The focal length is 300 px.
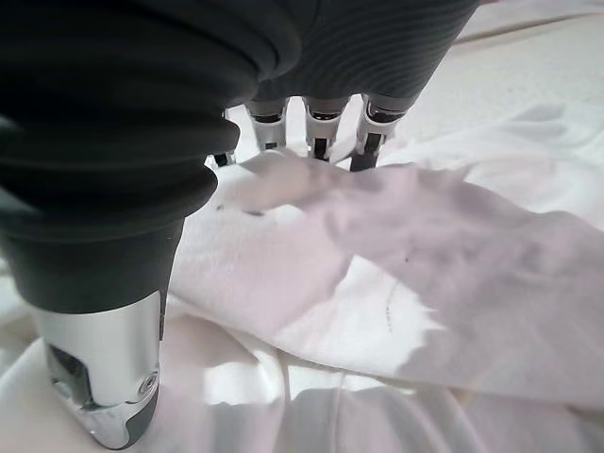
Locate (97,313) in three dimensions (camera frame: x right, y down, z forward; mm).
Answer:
(-44, 17, 69)

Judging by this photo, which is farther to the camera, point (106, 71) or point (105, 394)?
point (105, 394)

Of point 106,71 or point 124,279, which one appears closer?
point 106,71

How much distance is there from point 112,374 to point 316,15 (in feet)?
0.336

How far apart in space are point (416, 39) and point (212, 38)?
0.057 metres

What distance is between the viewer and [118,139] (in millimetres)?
49

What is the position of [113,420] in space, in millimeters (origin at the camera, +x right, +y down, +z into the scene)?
(-51, 53, 89)

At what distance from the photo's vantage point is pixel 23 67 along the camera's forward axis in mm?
41

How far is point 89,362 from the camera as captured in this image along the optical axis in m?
0.075

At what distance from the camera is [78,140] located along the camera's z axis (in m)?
0.047

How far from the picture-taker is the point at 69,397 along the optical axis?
8.1 cm

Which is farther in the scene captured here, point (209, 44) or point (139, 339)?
point (139, 339)

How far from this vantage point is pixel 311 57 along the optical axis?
84 mm

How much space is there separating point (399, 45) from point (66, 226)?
0.089 m

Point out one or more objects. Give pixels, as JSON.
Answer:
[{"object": "white cloth", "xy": [395, 282]}]

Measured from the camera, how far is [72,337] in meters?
0.069

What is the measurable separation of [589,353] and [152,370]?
6.32 inches

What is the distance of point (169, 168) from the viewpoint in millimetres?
60
